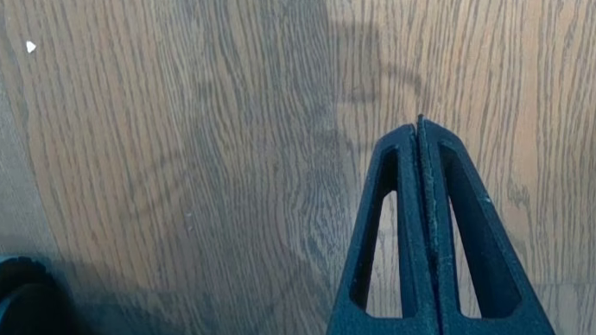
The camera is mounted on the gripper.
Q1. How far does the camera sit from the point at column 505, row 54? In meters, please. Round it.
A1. 0.39 m

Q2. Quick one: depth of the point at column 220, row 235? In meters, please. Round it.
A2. 0.49 m

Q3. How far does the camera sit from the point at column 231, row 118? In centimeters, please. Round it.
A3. 44 cm

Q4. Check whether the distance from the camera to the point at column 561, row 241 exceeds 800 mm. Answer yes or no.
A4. No

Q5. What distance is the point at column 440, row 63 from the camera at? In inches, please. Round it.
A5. 16 in

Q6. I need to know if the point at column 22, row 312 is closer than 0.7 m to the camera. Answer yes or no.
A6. Yes

